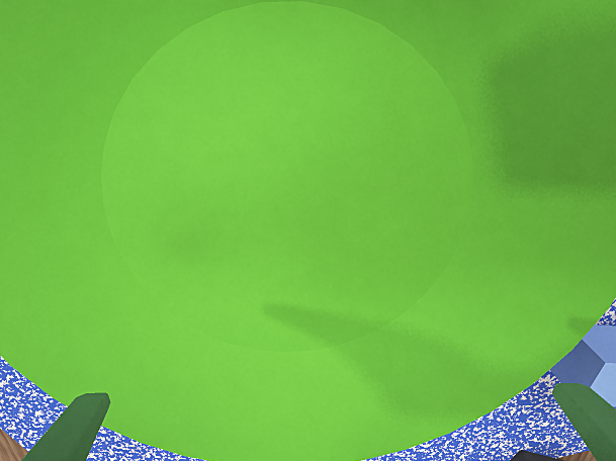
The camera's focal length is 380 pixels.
Question: Figure out the distance from the fingertips to the plate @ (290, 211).
[1] 11.0 cm
[2] 5.9 cm
Answer: 2

Question: Would a 2 cm advance of the TCP along its approach vector fall short of the cube @ (592, 363)?
[1] Yes
[2] No
Answer: 1

Question: If the end effector wanted to touch the spot at (382, 135), how should it shift along each of its own axes?
[1] 1.9 cm to the right, 4.9 cm up, 5.4 cm forward
[2] 1.9 cm to the right, 4.9 cm down, 5.4 cm forward
Answer: 1

